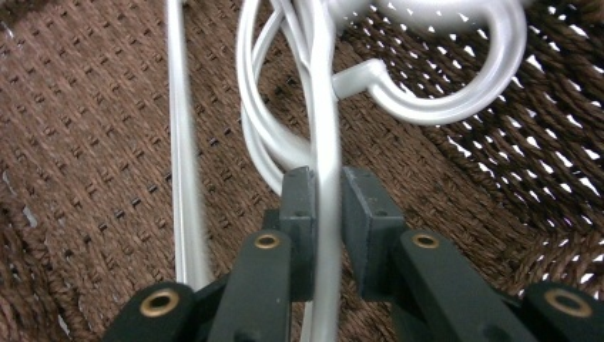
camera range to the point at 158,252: 18.7 cm
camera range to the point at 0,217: 18.8 cm
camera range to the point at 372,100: 21.0 cm
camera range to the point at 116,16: 22.6 cm
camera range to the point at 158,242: 18.8 cm
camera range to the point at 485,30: 11.8 cm
